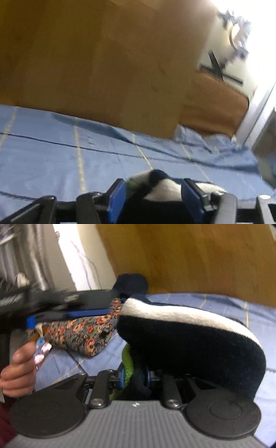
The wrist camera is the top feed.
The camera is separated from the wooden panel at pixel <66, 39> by 45.0cm.
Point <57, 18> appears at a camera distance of 42.5cm.
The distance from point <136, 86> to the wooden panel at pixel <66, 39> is 22.1cm.
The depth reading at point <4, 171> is 24.0cm.
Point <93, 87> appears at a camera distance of 51.8cm.
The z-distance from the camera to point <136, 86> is 55.7cm.
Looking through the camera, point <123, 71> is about 52.9cm away.
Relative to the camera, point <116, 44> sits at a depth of 49.8cm.
